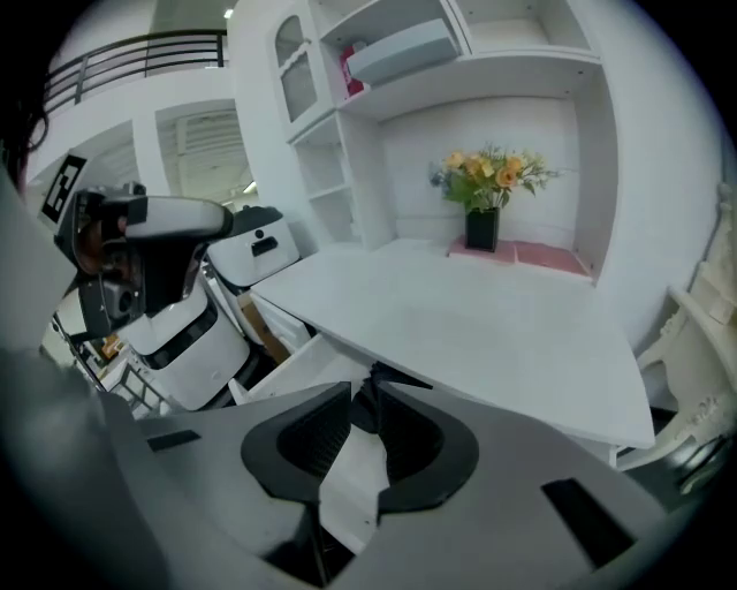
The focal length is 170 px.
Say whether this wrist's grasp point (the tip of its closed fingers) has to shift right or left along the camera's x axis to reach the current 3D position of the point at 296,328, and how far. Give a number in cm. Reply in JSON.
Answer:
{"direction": "left", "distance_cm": 16.6}

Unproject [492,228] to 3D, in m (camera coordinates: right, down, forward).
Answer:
(0.330, -0.174, 0.396)

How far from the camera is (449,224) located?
24.05 inches

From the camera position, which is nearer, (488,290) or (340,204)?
(488,290)

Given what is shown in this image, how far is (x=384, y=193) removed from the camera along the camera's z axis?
2.088ft

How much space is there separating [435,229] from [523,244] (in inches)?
12.86

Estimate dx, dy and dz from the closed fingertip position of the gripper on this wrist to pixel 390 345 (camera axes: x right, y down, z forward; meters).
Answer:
(0.040, 0.026, 0.153)

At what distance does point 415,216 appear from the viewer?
680 mm

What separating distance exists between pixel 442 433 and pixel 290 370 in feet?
1.101

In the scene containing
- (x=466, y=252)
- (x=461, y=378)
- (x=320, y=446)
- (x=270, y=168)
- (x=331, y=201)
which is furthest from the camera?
(x=270, y=168)

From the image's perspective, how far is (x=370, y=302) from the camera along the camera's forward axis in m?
0.366

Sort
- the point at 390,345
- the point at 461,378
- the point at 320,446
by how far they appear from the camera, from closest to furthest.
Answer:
the point at 320,446 → the point at 461,378 → the point at 390,345

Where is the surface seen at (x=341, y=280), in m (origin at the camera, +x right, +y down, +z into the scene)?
(-0.078, -0.036, 0.483)

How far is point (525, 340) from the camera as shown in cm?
20.2

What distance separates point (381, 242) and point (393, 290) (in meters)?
0.360

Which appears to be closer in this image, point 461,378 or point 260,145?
point 461,378

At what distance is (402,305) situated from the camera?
1.097 ft

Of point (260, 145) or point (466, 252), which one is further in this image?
point (260, 145)

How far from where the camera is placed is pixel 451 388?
0.183 meters

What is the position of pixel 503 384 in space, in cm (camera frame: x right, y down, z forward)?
(16.1, 10.9, 16.4)

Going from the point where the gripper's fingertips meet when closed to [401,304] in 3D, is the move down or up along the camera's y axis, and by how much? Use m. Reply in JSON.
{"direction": "up", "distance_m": 0.031}

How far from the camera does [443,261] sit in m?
0.470

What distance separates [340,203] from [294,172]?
498 millimetres

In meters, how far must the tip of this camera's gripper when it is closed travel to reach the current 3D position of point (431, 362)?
0.150

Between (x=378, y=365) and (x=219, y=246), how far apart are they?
3.371ft

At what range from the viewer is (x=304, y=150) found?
1.927ft

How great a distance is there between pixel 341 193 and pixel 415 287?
681 millimetres
